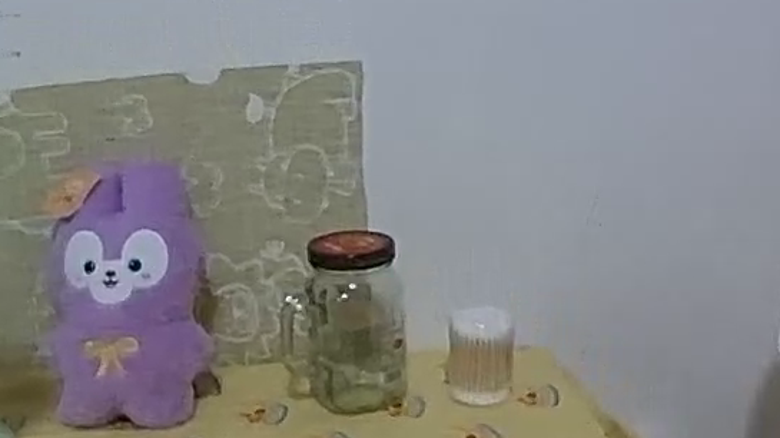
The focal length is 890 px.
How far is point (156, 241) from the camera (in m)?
0.733
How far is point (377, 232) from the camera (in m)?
0.752
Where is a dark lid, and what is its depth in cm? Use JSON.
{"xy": [351, 251], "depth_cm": 70.3}
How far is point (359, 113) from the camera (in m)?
0.768
